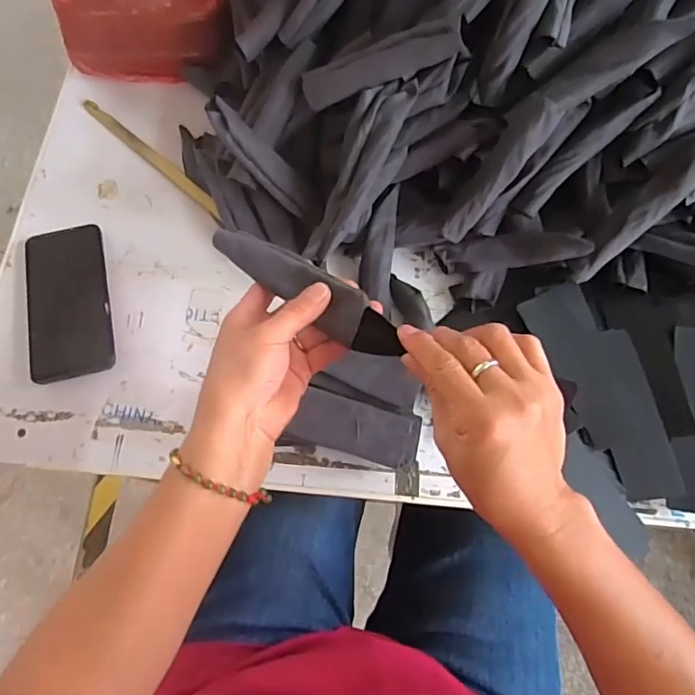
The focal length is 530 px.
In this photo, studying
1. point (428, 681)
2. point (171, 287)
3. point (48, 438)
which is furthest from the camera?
point (171, 287)

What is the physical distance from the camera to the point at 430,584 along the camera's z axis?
56.6 centimetres

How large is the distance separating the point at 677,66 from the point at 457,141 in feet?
0.617

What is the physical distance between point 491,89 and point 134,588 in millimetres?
476

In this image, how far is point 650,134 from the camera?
463 mm

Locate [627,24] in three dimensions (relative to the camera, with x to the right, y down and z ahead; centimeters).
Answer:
(23.4, -27.2, 43.4)

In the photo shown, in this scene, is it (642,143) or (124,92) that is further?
(124,92)

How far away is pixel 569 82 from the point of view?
0.441 meters

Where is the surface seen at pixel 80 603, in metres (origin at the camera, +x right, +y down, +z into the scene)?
(-0.155, 0.146, 0.315)

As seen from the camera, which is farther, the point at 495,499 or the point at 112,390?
the point at 112,390

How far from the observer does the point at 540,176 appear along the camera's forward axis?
1.615 feet

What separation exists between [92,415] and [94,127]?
0.344 metres

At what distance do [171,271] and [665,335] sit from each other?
1.608 ft

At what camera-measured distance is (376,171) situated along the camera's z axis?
18.58 inches

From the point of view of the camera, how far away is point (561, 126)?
473 mm

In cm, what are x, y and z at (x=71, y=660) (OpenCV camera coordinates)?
(-15.6, 17.4, 30.8)

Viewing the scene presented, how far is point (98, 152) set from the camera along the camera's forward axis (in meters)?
0.583

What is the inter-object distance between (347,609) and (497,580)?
0.155 m

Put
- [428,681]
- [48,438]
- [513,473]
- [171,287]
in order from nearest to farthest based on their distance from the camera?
[513,473] < [428,681] < [48,438] < [171,287]

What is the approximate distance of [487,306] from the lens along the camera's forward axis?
55.3cm

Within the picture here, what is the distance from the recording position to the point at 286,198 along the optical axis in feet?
1.712

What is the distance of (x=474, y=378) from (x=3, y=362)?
1.491 ft
